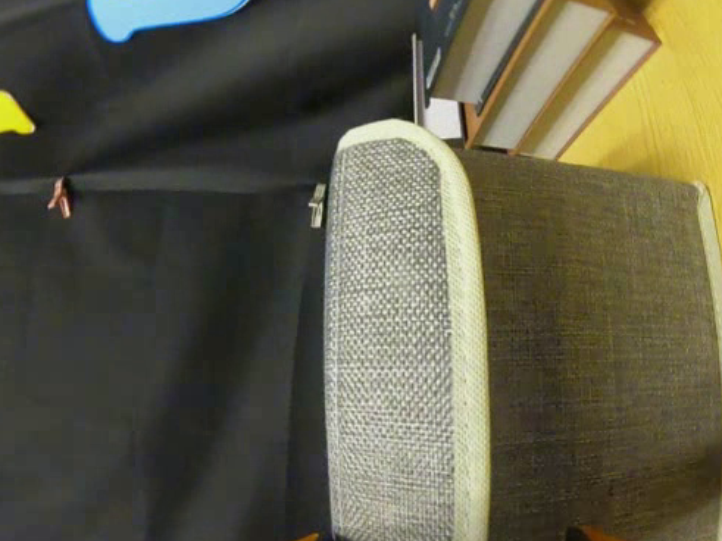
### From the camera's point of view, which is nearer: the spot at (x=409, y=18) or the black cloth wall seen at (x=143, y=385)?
spot at (x=409, y=18)

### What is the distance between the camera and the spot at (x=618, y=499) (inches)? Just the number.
5.6

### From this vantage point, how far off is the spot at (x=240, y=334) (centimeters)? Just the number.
103.5

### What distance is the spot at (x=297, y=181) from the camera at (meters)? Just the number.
1.120

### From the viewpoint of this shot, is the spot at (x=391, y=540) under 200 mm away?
yes

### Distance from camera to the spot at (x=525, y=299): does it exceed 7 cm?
yes

